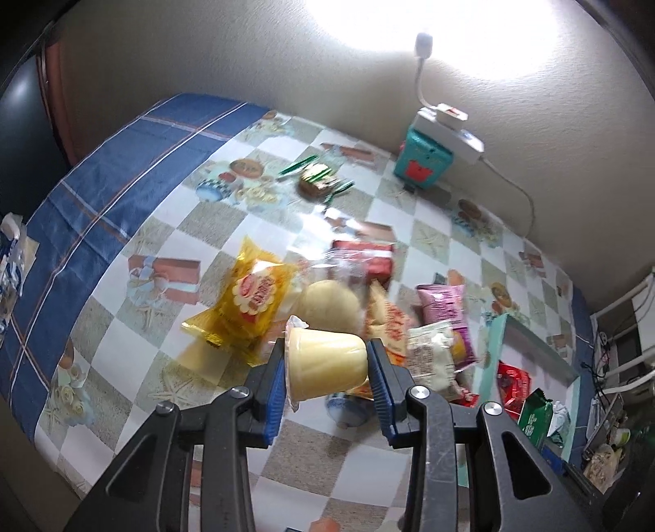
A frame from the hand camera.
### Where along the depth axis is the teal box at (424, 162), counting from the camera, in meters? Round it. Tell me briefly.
0.34 meters from the camera.

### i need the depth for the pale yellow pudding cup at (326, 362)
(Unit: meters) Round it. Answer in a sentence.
I'd say 0.10 meters.

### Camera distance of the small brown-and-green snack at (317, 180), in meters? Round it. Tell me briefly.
0.31 meters, roughly.

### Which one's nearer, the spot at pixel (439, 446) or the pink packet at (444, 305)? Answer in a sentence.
The spot at pixel (439, 446) is closest.

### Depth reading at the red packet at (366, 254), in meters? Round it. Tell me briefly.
Depth: 0.26 meters.

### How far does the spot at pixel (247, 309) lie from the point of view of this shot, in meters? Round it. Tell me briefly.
Depth: 0.19 meters.

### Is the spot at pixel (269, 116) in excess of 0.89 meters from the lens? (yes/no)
No

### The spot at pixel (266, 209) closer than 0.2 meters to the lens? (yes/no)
No

